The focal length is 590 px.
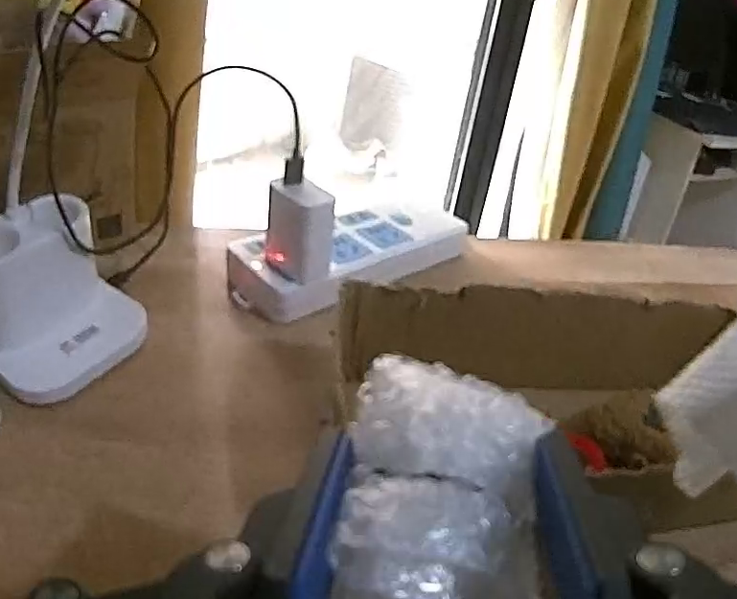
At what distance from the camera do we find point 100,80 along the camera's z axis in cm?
34.5

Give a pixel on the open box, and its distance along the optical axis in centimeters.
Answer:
(540, 326), 32.5 centimeters

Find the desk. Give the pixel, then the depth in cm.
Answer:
(137, 450), 28.0 cm

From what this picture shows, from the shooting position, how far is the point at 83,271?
0.334m

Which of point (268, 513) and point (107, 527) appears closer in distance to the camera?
point (268, 513)

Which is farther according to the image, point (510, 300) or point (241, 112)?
point (241, 112)

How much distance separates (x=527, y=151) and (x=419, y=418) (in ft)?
3.670

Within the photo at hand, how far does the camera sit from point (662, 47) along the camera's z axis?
991 millimetres

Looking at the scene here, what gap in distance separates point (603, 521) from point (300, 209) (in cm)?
29.0

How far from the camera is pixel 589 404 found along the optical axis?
34.3 centimetres

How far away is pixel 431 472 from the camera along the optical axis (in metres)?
0.110

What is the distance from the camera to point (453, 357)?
1.084 ft

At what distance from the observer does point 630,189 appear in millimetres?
1178

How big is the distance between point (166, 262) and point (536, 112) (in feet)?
2.855

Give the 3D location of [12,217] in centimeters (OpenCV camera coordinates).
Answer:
(-21.3, -4.8, 30.2)

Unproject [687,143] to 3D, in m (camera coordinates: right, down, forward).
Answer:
(0.699, -0.352, 1.134)

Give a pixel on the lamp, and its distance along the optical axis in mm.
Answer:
[60, 297], 321 mm

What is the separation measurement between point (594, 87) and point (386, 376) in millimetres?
968

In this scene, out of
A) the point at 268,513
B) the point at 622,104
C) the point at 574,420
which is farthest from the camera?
the point at 622,104

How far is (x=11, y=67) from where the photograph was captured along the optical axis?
293 mm
